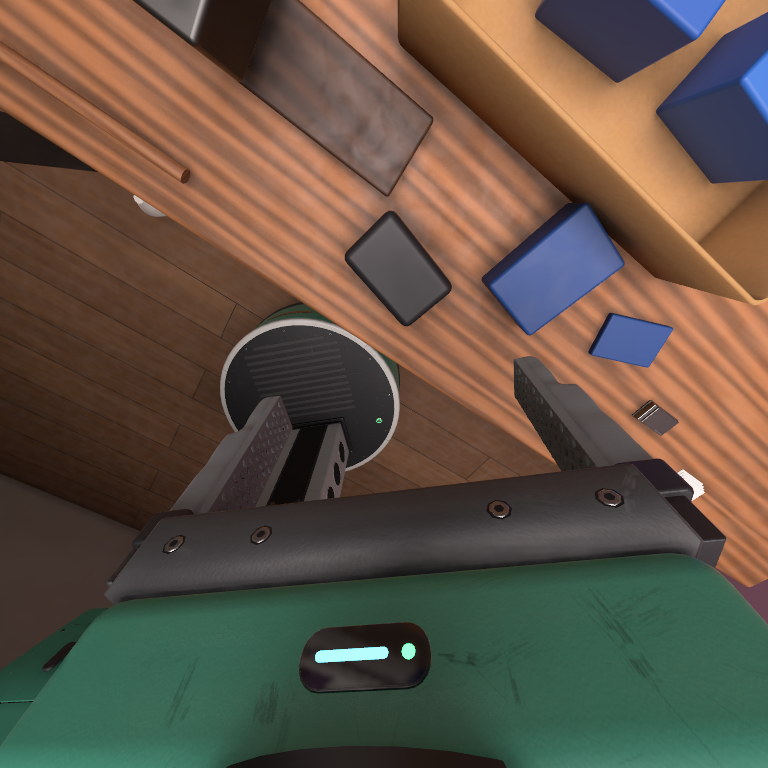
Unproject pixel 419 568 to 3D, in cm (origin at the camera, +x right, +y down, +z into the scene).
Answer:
(0.6, 3.3, 6.0)

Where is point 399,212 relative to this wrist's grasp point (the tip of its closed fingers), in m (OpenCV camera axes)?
(0.013, -0.216, 0.252)

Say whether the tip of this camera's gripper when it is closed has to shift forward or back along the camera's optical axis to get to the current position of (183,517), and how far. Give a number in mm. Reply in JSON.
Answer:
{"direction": "back", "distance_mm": 82}

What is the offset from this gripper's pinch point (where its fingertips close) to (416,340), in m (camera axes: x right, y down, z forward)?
(0.042, -0.069, 0.329)

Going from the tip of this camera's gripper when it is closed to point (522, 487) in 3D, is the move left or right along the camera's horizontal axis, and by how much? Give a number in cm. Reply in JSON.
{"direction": "right", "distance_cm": 2.3}

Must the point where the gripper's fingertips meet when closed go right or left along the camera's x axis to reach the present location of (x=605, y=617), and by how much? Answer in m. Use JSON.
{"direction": "right", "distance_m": 0.025}

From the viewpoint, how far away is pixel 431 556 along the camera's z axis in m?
0.061

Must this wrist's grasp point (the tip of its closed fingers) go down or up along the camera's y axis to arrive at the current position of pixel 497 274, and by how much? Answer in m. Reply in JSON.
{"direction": "up", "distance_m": 0.137}

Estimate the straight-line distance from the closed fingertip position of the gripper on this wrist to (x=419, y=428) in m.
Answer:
1.292

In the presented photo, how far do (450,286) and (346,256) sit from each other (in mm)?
129

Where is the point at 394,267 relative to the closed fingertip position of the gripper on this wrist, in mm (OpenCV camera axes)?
(7, -143, 235)

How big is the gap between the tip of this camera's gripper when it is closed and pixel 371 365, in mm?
849

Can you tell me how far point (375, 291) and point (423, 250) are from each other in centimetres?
7.3

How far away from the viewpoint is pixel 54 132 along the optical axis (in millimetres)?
391

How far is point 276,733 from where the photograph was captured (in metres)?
0.043

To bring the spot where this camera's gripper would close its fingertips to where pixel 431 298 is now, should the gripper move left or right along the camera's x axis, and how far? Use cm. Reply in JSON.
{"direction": "right", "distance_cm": 5.2}

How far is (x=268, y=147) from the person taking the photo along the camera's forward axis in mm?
391

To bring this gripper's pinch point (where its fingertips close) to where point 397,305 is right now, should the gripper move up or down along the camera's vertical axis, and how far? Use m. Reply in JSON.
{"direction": "up", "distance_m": 0.103}

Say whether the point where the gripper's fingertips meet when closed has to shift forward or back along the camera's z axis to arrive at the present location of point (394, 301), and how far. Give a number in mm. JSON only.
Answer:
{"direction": "forward", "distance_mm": 253}

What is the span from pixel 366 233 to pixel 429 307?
4.48 inches
